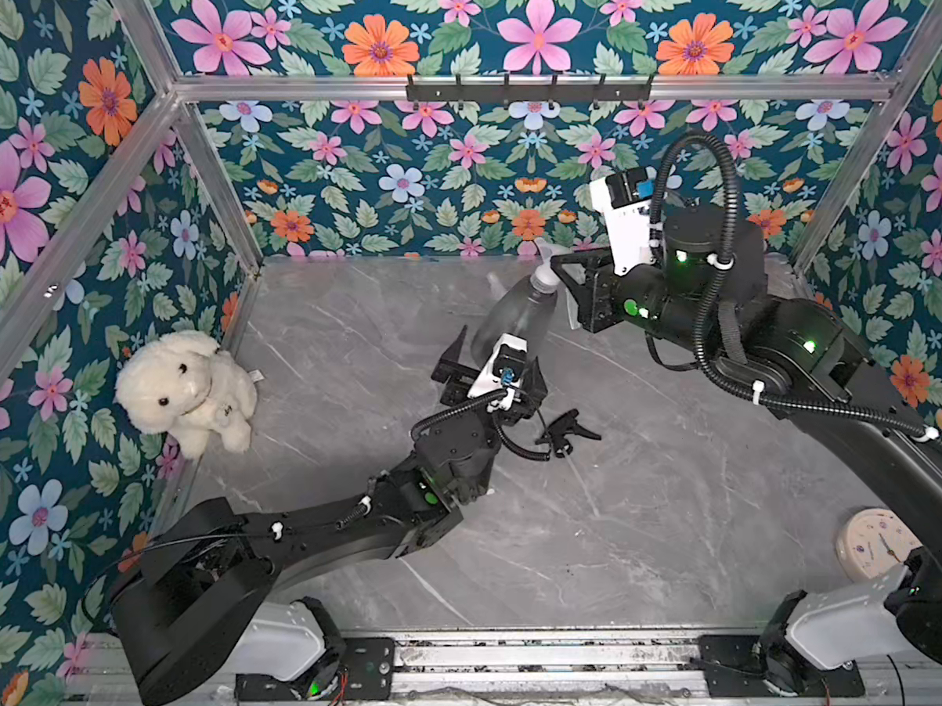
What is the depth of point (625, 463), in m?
0.941
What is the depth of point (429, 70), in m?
0.946
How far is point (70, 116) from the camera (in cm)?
75.4
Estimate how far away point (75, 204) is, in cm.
76.3
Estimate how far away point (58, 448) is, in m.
0.744
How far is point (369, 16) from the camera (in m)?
0.872
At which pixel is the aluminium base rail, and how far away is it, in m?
(521, 669), 0.764 m
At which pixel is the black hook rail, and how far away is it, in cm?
(603, 92), 93.6 cm
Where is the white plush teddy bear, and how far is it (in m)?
(182, 384), 0.835 m
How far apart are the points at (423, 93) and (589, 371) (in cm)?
56.5
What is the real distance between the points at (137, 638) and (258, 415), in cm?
59.0
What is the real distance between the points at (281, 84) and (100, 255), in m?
0.388
